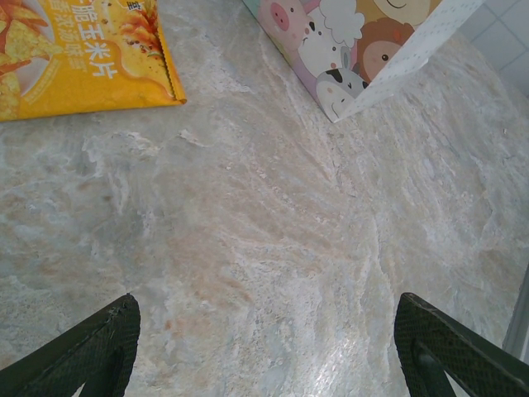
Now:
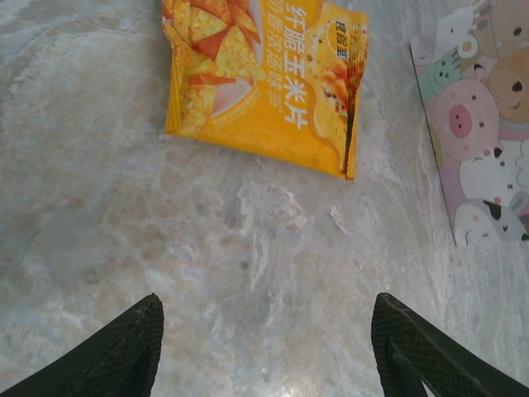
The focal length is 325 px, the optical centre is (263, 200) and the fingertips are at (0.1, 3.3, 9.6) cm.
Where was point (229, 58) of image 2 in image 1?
[16, 46]
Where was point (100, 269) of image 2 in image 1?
out of view
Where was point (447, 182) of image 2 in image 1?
[300, 73]
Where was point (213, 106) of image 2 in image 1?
[20, 87]
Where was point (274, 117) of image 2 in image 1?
[81, 76]
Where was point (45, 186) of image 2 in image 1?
out of view
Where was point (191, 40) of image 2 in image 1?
out of view
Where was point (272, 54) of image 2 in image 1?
[64, 30]
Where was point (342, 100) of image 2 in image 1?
[147, 42]
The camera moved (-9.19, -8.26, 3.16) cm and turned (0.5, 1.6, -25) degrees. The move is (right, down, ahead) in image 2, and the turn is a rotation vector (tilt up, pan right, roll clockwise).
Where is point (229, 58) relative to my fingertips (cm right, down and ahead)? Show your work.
Same point in image 1: (16, 46)
Lens distortion: small
Without the rotation = (16, 46) rotated by (-0.5, -1.6, 25) degrees = (93, -46)
Parallax in x = 93 − 229 = -136 px
Pixels from centre = 93 − 263 = -170 px
Depth = (focal length × move right − pixels from centre × move ahead) ÷ parallax = (325 × (-9.19) − (-170) × 3.16) ÷ (-136) = (-2986.75 − (-537.2)) ÷ (-136) = -2449.55 ÷ (-136) = 18.0 cm
Right of the camera = (x − centre x) × depth ÷ focal length = (229 − 263) × 18.0 ÷ 325 = -1.9 cm
Down from the camera = (y − centre y) × depth ÷ focal length = (58 − 200) × 18.0 ÷ 325 = -7.9 cm
Offset = (right, down, depth) − fingertips = (-1.9, -7.9, 18.0) − (0.1, 3.3, 9.6) = (-2.0, -11.2, 8.4) cm
Between the fingers? no
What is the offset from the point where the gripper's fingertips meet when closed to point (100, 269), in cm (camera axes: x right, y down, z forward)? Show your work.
Same point in image 1: out of view, so can't triangulate
Depth ≈ 14.8 cm
Right of the camera = (x − centre x) × depth ÷ focal length = (100 − 263) × 14.8 ÷ 325 = -7.4 cm
Down from the camera = (y − centre y) × depth ÷ focal length = (269 − 200) × 14.8 ÷ 325 = 3.1 cm
Offset = (right, down, depth) − fingertips = (-7.4, 3.1, 14.8) − (0.1, 3.3, 9.6) = (-7.5, -0.2, 5.2) cm
Between the fingers? no
